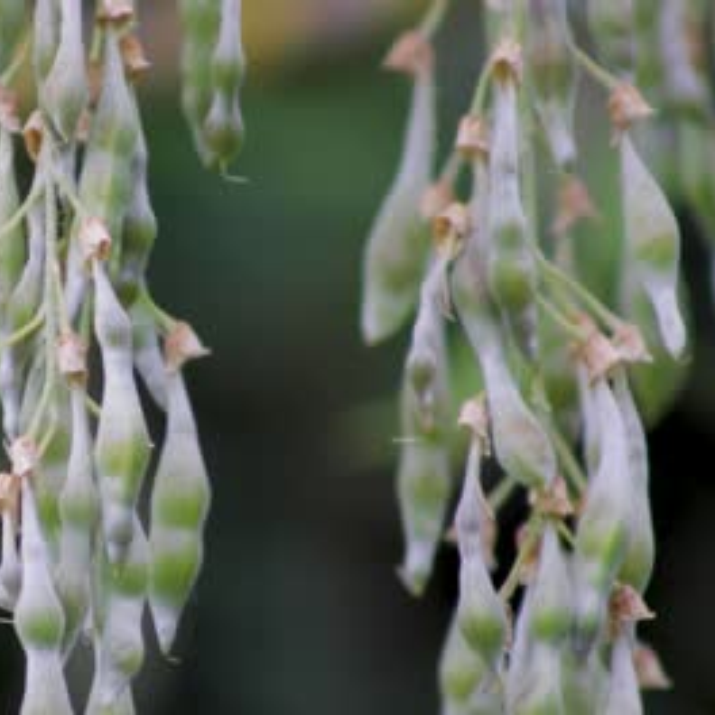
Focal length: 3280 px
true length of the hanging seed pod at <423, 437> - 4.6 centimetres.
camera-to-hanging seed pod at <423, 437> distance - 45.4 centimetres.
